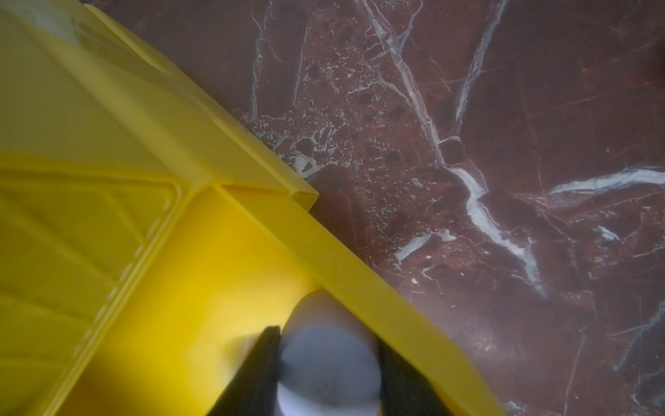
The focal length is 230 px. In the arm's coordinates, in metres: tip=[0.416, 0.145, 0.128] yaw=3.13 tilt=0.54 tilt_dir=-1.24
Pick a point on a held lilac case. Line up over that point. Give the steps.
Held lilac case: at (329, 371)
Spot straight below the gripper: (327, 337)
Error right in the image ≈ 0.004 m
Error up in the image ≈ -0.001 m
Image right, in the arm's axes = (cos(yaw), sin(yaw)) = (cos(3.13), sin(3.13)) = (-1.000, 0.012)
Image up, in the arm's axes = (-sin(yaw), cos(yaw)) = (-0.012, -1.000)
Move = error right × image right + error up × image up = 0.004 × (-1.000, 0.012) + (-0.001) × (-0.012, -1.000) = (-0.004, 0.001) m
Goal = tip + move = (0.416, 0.145) + (-0.004, 0.001) = (0.412, 0.146) m
Length of the move = √((-0.004)² + 0.001²) = 0.004 m
Lined up before the move (within 0.02 m)? 0.004 < 0.02, so yes
